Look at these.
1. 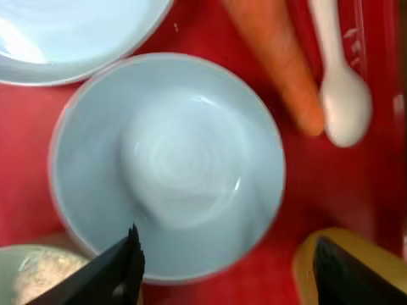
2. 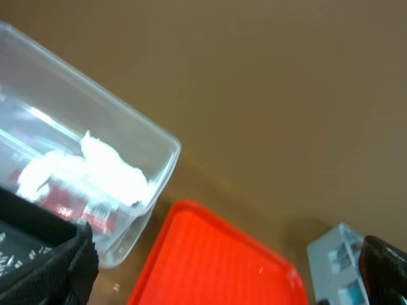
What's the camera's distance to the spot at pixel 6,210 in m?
0.313 meters
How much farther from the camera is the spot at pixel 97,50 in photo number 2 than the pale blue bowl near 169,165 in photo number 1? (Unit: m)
0.398 meters
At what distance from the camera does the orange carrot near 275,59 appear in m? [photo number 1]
0.156 meters
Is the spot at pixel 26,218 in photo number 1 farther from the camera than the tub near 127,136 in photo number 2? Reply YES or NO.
NO
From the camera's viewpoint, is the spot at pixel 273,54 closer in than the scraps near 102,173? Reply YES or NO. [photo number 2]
NO
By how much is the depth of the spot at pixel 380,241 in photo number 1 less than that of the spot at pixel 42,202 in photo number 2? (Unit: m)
0.153 meters
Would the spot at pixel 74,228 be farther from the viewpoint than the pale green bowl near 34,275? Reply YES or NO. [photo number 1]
NO
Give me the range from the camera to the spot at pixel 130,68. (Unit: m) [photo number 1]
0.140 meters
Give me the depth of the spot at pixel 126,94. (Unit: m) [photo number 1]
0.162 meters
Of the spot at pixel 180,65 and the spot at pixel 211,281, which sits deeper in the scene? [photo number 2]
The spot at pixel 180,65
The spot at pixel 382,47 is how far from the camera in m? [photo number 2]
0.473 meters
